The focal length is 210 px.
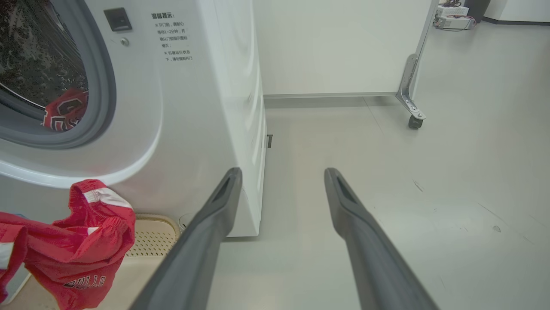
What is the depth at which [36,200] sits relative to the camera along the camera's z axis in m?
0.376

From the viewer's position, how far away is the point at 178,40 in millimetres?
201

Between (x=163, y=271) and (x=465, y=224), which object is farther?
(x=465, y=224)

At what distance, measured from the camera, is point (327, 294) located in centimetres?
39.6

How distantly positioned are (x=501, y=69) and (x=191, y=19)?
5.626 ft

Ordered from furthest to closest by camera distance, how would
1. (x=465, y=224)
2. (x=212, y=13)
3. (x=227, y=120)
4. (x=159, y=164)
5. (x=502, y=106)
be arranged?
(x=502, y=106) → (x=465, y=224) → (x=159, y=164) → (x=227, y=120) → (x=212, y=13)

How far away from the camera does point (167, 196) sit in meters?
0.363

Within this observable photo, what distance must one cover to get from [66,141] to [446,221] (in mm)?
774

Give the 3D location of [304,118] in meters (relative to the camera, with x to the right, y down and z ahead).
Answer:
(0.123, -0.142, 0.868)

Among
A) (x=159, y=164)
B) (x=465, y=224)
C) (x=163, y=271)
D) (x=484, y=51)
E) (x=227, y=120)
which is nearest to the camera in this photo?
(x=163, y=271)

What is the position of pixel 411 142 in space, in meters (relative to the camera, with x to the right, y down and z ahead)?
(0.477, -0.037, 0.725)

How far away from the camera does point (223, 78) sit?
243mm

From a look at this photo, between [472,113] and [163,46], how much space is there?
1.115m

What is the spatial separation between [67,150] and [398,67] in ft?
3.164

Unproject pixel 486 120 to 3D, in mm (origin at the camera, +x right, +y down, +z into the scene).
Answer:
(830, -127, 793)

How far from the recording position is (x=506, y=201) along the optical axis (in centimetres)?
52.3

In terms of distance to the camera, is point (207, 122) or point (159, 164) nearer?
point (207, 122)

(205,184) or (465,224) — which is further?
(465,224)

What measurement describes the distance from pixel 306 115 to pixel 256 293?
0.663 metres

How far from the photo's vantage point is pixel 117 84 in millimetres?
247

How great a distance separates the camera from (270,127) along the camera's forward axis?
83.1 cm

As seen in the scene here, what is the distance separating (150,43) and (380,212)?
0.567 m

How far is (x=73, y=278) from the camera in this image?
0.279 m
